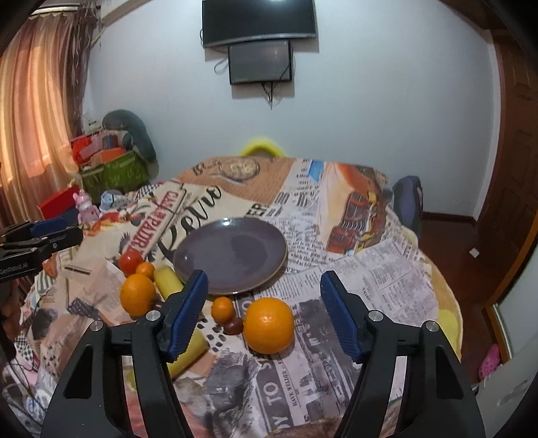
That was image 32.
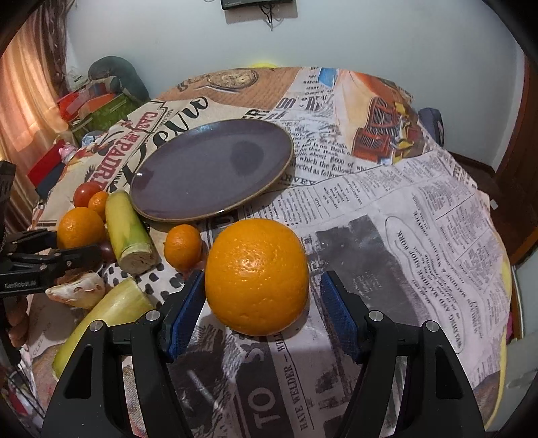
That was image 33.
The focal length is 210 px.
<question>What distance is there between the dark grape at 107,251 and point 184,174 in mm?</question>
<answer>124</answer>
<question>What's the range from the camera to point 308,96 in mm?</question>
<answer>378</answer>
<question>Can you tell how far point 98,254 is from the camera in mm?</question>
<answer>148</answer>
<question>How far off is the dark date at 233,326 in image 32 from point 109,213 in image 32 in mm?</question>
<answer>446</answer>
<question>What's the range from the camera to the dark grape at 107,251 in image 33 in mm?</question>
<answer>163</answer>
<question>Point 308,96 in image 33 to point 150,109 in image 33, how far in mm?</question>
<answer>365</answer>
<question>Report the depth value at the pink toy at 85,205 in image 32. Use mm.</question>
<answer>730</answer>
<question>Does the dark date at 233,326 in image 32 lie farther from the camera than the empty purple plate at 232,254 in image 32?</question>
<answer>no</answer>
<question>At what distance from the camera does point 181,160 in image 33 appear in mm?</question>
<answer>248</answer>
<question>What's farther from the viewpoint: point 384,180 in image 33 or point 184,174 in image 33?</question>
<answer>point 184,174 in image 33</answer>
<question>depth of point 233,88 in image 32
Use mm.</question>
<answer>1172</answer>
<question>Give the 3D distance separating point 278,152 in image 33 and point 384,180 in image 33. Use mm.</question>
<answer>116</answer>
